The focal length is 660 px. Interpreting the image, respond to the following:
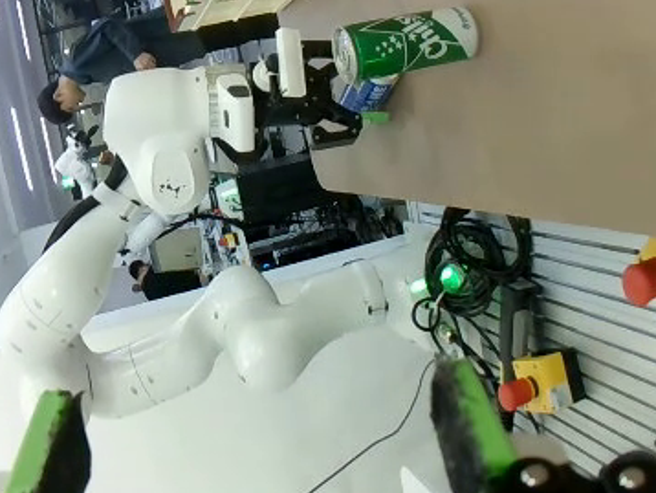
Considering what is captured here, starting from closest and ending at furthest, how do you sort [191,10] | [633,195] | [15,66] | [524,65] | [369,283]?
[633,195]
[524,65]
[191,10]
[369,283]
[15,66]

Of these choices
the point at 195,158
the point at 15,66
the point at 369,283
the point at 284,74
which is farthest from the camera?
the point at 15,66

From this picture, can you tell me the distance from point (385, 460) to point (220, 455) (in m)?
0.501

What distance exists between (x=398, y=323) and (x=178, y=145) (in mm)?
501

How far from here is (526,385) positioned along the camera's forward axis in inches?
32.51

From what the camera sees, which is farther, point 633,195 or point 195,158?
point 195,158

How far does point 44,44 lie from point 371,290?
5.798 meters

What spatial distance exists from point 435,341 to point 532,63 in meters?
0.624

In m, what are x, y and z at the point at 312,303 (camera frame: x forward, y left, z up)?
(1.034, 0.024, -0.090)

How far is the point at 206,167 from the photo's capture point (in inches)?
30.88

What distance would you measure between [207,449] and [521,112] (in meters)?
1.576

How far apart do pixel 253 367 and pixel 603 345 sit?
508 mm

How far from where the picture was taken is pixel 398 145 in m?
0.850

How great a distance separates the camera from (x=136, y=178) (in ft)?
2.516

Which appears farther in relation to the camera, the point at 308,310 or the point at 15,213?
the point at 15,213

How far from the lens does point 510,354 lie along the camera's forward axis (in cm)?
89.6

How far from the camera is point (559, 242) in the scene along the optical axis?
81.4 cm

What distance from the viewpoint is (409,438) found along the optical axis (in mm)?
1946

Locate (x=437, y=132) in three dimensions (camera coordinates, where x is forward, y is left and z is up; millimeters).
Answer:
(738, -126, 128)

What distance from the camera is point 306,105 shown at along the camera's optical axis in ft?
2.473

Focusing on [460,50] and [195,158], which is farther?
[195,158]

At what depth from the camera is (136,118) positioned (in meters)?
0.735

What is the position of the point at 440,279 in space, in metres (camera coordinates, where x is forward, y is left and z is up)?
(1.045, -0.181, -0.053)
